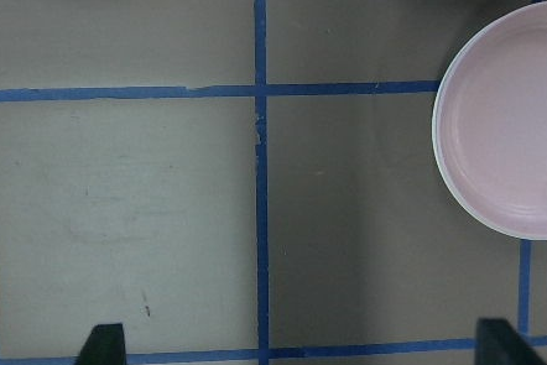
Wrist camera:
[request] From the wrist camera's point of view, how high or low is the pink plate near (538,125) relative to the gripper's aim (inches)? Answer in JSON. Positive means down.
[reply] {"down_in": -0.8}
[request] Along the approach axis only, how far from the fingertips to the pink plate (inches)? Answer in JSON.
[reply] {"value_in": 13.8}
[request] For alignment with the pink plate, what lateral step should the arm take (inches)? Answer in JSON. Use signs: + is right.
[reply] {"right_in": 9.3}
